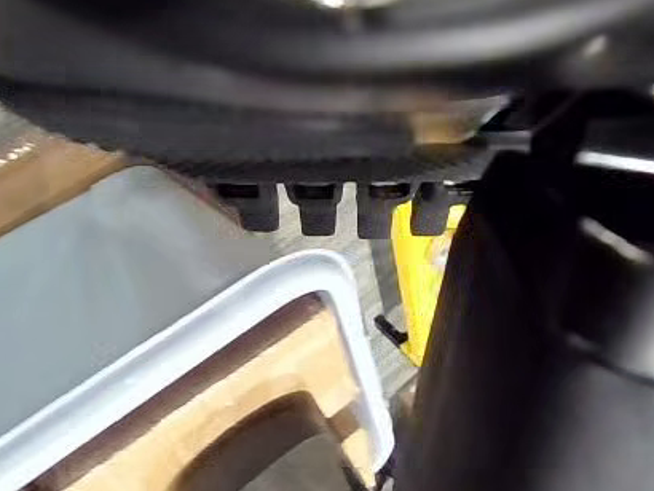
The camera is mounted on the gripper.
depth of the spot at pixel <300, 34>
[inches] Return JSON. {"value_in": 1.9}
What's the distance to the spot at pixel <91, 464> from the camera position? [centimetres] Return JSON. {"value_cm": 34.0}
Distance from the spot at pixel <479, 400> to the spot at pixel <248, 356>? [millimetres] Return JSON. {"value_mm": 326}
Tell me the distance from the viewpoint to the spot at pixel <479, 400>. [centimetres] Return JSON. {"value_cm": 5.5}
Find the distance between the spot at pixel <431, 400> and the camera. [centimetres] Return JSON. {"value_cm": 6.5}
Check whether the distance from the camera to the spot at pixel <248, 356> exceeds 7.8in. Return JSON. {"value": true}
